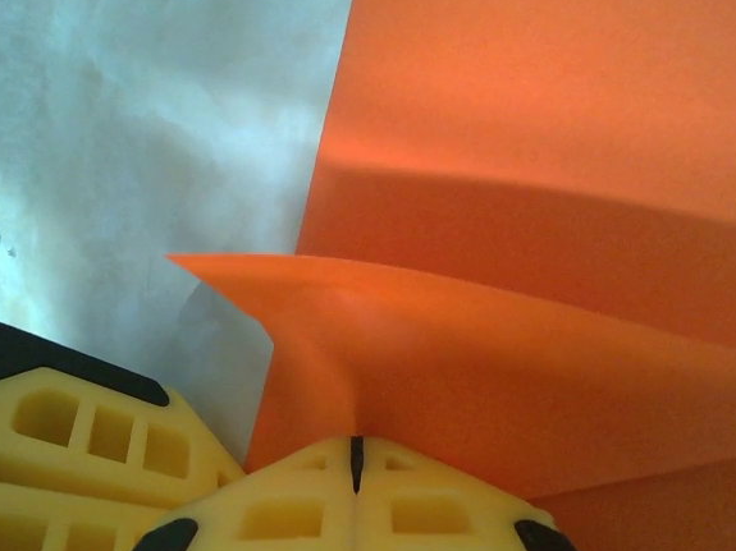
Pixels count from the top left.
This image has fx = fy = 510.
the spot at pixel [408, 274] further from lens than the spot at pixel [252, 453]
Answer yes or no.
no
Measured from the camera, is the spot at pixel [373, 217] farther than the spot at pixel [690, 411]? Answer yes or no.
yes
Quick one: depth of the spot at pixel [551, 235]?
approximately 7.5 cm
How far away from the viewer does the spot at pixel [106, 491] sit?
approximately 8.6 cm
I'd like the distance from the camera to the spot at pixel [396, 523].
approximately 7.1 cm
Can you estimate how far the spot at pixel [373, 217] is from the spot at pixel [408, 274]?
approximately 1.3 cm
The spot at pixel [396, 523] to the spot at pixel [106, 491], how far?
approximately 5.2 cm
